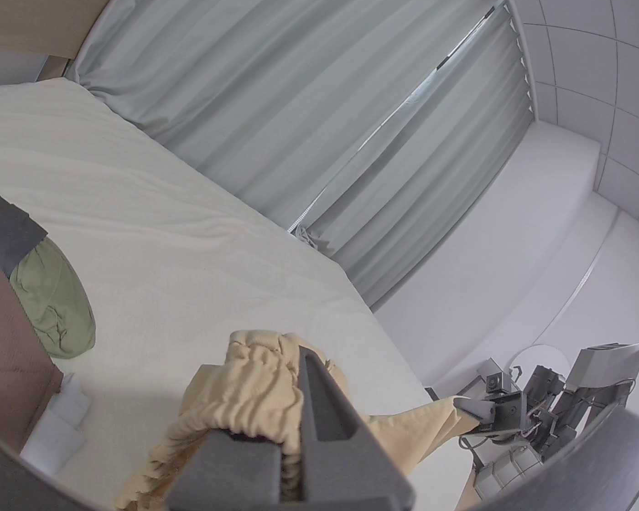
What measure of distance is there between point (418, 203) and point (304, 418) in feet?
6.369

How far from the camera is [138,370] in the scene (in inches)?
9.27

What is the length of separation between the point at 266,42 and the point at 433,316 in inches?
93.51

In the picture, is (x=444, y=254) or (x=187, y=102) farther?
(x=444, y=254)

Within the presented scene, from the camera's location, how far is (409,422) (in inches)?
8.19

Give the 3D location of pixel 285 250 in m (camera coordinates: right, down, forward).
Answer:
(-0.156, -0.020, 1.093)

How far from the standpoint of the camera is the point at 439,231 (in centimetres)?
204.5

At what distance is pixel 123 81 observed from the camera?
1.968 feet

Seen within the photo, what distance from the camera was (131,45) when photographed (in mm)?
528

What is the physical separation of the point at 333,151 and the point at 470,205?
1613 mm

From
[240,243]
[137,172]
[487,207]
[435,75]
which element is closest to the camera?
[137,172]

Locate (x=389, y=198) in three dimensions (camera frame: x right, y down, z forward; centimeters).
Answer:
(48.7, -38.0, 158.9)

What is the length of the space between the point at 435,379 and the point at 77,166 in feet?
9.079

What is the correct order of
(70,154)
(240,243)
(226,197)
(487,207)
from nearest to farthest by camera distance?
(70,154) → (240,243) → (226,197) → (487,207)

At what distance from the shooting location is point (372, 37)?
2.947 ft

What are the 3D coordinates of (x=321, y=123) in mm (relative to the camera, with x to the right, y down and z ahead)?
(26, -673, 1107)

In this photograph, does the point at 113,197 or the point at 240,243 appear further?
the point at 240,243

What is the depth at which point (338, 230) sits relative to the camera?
158.4 cm

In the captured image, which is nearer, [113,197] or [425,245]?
[113,197]

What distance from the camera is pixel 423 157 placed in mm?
1476

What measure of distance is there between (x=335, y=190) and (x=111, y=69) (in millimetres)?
1315

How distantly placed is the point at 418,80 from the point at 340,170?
74.8 centimetres

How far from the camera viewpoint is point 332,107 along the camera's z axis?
1072 millimetres
